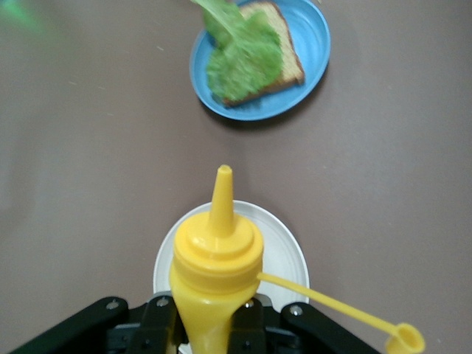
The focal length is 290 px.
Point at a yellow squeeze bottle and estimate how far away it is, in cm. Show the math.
Location: (217, 254)
Edges: (173, 255), (262, 266)
Apparent span = √((262 − 173)² + (266 − 255)²) = 90 px
True span ≈ 3.6 cm
Distance from the camera = focal length × true span ÷ apparent span = 290 × 3.6 ÷ 90 = 11.6 cm
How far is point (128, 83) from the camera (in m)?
0.491
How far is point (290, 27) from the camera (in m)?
0.403
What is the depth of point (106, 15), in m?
0.544
